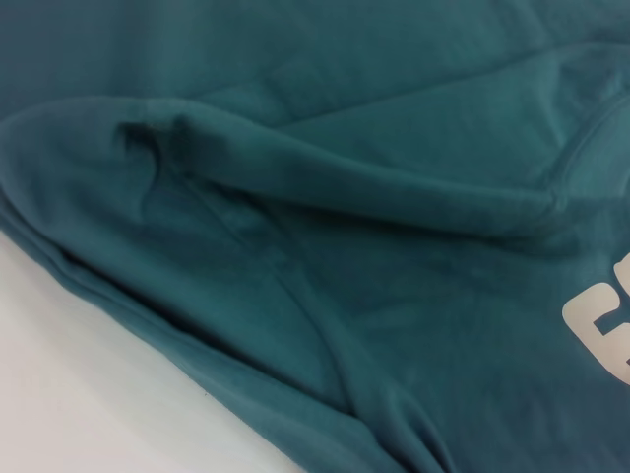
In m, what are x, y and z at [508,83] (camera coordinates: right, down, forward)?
(0.100, -0.078, 0.302)

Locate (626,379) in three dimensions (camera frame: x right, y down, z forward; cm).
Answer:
(13.4, 5.9, 25.6)

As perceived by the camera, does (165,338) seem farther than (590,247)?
No

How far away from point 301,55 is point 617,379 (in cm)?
19.8

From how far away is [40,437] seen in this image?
0.195 metres

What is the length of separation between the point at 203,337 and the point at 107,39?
13.4cm

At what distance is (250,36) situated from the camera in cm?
27.6

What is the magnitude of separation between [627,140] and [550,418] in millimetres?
152

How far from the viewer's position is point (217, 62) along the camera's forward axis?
0.871ft

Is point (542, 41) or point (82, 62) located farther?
point (542, 41)

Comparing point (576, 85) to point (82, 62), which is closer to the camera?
point (82, 62)

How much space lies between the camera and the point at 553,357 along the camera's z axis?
25.1 cm

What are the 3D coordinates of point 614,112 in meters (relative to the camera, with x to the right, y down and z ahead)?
(0.157, -0.065, 0.310)

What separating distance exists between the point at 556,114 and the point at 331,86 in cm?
11.7

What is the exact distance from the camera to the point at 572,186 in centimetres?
27.7

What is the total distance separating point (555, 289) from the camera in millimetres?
263

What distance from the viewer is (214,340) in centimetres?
21.7

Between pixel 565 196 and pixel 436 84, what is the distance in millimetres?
80

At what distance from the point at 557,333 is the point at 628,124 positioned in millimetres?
126

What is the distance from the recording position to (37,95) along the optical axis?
237 millimetres

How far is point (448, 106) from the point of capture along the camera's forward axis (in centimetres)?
28.6
